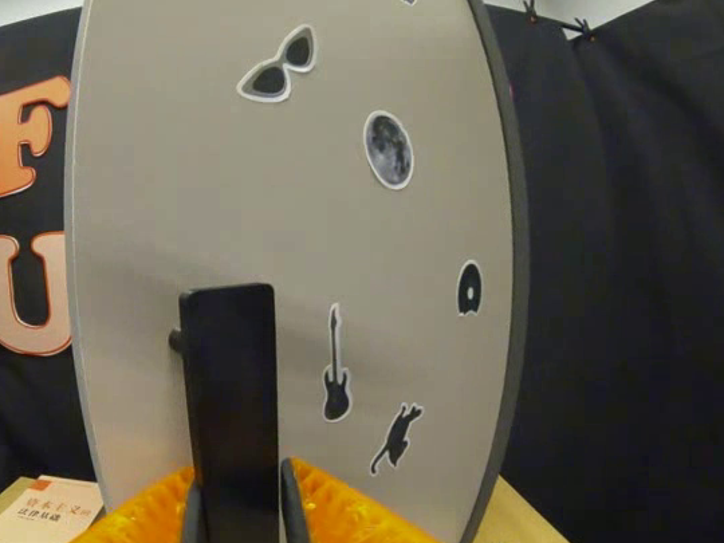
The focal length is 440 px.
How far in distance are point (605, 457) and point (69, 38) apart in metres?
1.891

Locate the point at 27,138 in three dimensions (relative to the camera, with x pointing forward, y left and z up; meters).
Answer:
(0.728, 0.719, 0.357)

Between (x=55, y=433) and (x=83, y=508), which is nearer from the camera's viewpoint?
(x=83, y=508)

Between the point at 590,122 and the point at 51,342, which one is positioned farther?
the point at 590,122

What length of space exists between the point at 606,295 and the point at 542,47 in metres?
0.767

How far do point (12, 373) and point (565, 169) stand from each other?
4.720 feet

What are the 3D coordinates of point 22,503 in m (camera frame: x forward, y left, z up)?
(0.470, 0.536, -0.460)

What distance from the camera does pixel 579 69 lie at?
1.017 m

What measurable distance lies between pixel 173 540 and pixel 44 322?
2.963ft

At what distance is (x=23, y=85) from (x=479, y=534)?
1.491 meters

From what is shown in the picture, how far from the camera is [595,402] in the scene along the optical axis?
1.022 meters

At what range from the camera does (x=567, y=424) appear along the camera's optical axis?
101.6cm

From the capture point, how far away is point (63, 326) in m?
0.750

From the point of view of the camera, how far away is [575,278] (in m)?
1.011

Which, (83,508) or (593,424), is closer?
(83,508)

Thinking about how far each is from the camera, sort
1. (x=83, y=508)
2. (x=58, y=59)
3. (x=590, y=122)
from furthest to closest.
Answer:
(x=590, y=122) > (x=58, y=59) > (x=83, y=508)

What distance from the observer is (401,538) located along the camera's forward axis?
93 mm

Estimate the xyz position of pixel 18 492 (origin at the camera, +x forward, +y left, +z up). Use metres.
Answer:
(0.620, 0.710, -0.572)

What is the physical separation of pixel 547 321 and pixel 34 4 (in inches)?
64.92

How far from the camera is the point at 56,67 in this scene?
2.403 ft

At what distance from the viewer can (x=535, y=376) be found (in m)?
1.003

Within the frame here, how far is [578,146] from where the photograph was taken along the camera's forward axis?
1.011 m

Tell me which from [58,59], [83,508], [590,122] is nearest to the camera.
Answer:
[83,508]
